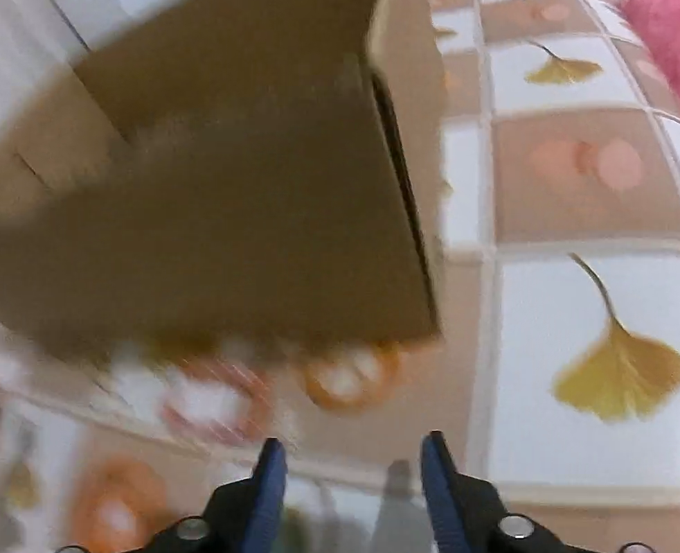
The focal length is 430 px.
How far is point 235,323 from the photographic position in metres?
0.176

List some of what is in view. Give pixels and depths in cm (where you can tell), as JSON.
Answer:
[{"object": "loose bracelets", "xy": [352, 374]}, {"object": "cardboard box", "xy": [217, 197], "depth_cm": 10.9}, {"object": "tabletop", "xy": [597, 315], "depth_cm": 14.0}]

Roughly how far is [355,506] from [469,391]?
0.059 metres

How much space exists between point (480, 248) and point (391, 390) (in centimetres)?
7.3

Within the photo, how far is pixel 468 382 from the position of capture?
0.149 meters

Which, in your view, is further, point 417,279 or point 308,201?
point 417,279

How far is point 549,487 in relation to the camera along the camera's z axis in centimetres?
11.5

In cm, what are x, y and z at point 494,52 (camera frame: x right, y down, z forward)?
(10.9, -16.8, 26.7)

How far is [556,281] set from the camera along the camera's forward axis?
0.509 feet

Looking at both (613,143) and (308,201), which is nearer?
(308,201)

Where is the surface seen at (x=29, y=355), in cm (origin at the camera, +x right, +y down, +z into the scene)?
(-23.4, 4.9, 25.5)

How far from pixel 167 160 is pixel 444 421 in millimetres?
123

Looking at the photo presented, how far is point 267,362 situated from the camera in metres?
0.182

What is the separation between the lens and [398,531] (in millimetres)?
125

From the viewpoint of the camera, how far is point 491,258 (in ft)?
0.571

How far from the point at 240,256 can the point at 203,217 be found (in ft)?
0.066

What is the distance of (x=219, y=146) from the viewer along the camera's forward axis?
3.70 inches

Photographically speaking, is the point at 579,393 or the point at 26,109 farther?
the point at 26,109
